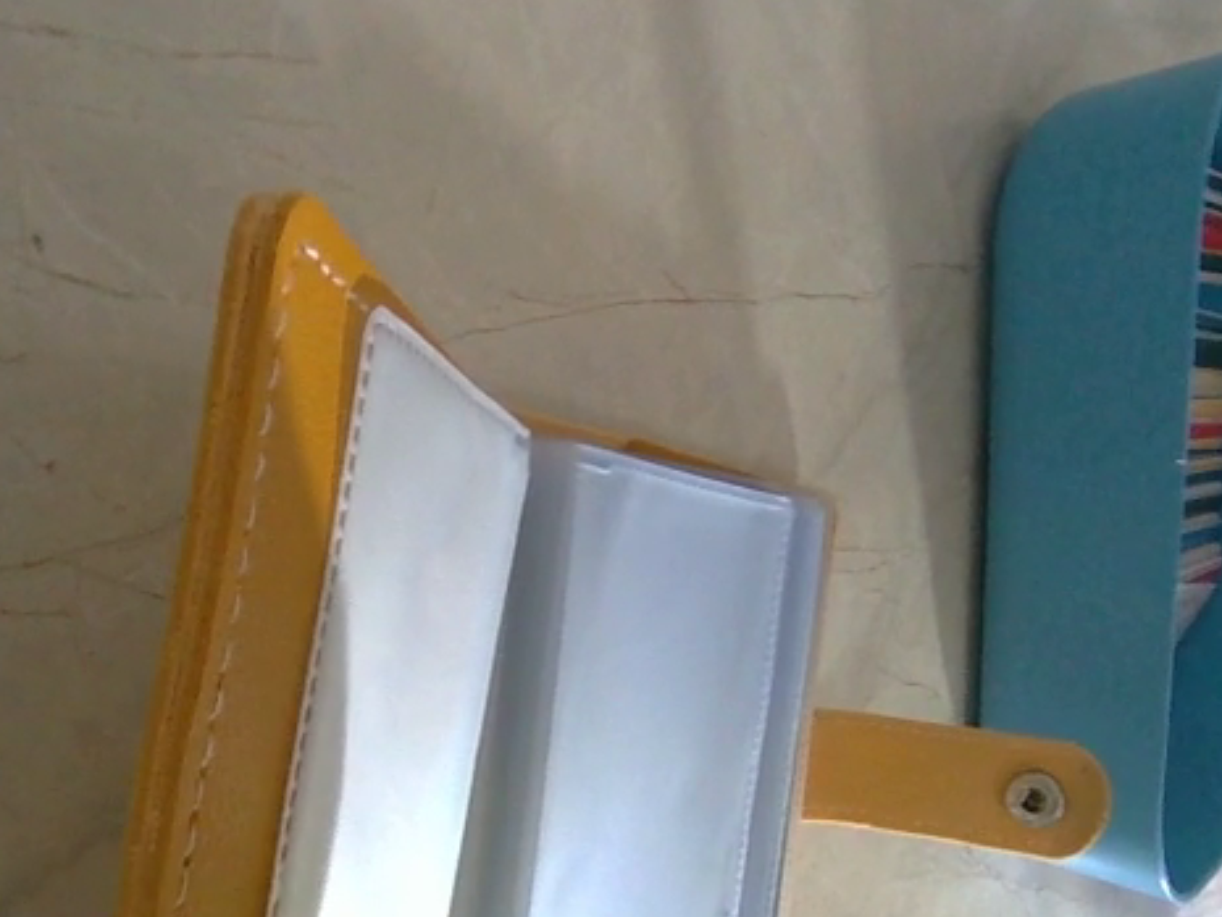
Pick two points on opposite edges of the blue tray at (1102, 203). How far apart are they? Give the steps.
Actual size ≈ 17.2 cm
Edge pixels: (1107, 878), (1169, 69)
Size in the image = √((1169 − 1107)² + (878 − 69)²) = 811 px
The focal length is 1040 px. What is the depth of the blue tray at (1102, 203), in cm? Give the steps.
Depth = focal length × actual size ÷ size in the image = 1040 × 17.2 ÷ 811 = 22.1 cm
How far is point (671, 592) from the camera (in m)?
0.151
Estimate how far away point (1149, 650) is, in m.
0.215
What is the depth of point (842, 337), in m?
0.194
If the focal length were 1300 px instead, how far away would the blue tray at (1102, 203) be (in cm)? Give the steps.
Depth = focal length × actual size ÷ size in the image = 1300 × 17.2 ÷ 811 = 27.6 cm
